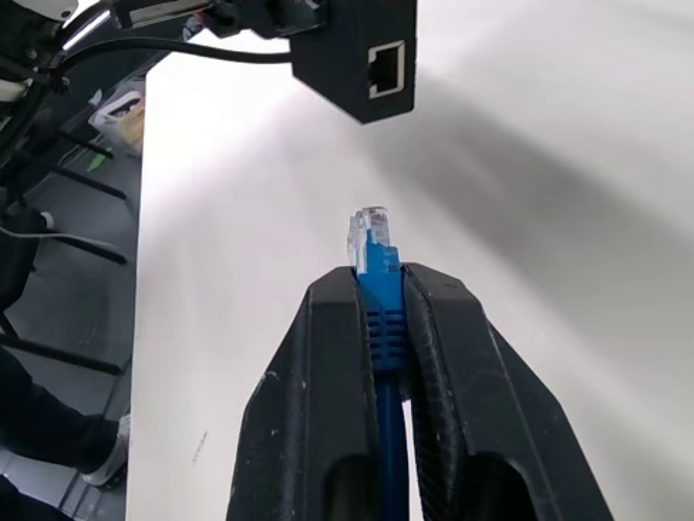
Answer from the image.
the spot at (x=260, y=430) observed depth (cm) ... 6.4
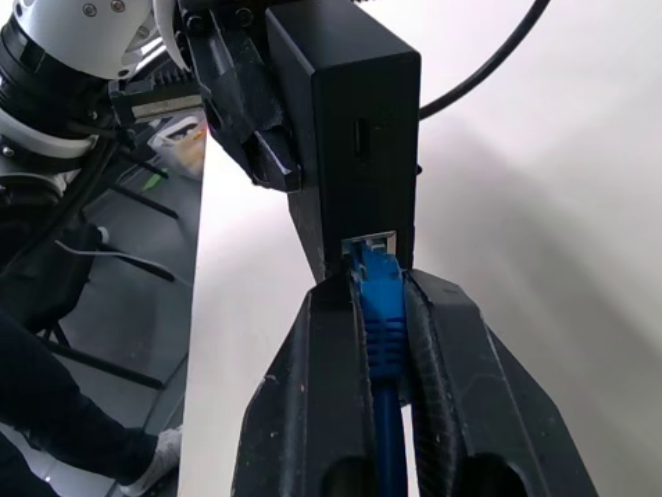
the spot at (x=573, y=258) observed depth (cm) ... 23.5
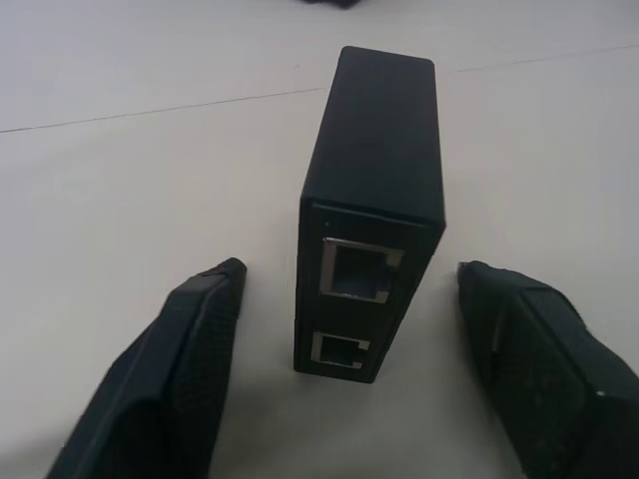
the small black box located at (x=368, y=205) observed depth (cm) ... 5.9
